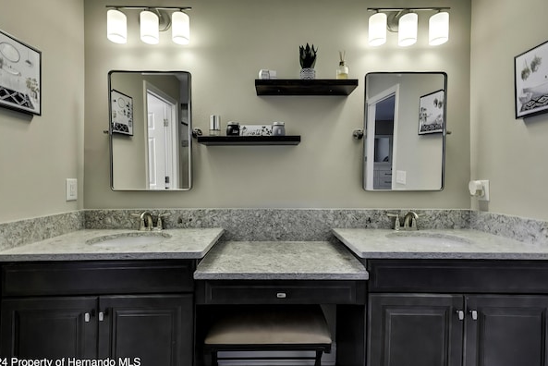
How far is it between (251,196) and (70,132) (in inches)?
45.3

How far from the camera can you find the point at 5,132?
1214mm

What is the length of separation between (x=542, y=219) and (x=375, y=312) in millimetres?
942

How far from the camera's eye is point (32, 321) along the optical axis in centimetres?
117

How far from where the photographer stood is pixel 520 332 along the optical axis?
122cm

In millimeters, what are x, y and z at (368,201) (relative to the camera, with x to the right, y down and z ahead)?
(615, 118, 1830)

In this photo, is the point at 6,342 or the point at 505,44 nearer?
the point at 6,342

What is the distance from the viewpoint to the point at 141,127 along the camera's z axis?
1.76m

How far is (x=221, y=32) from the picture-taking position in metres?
1.79

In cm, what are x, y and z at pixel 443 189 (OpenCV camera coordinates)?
(110, 5, 184)

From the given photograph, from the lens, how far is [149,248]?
4.14 ft

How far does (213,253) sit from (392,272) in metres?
0.89

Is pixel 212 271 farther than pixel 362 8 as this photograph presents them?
No

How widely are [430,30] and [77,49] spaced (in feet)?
7.16

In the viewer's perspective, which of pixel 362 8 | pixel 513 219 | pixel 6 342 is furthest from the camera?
pixel 362 8

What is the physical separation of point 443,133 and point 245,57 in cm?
136

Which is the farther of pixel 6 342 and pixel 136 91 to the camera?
pixel 136 91

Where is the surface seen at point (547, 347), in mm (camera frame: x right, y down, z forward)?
(1172, 703, 1215)

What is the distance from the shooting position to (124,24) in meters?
1.69

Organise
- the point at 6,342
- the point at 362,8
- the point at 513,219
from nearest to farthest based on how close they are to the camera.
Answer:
1. the point at 6,342
2. the point at 513,219
3. the point at 362,8

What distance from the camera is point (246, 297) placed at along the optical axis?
1239 mm

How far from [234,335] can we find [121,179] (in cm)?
117

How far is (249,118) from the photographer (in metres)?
1.80
